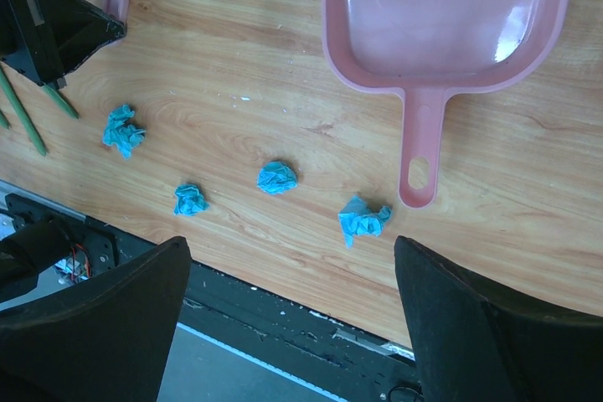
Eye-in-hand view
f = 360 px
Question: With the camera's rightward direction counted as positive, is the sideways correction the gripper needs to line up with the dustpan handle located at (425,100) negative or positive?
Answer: Positive.

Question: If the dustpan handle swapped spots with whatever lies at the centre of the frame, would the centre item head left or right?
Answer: Right.

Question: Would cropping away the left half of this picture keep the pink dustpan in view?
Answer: Yes.

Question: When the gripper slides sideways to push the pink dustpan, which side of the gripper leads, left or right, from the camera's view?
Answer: Right.

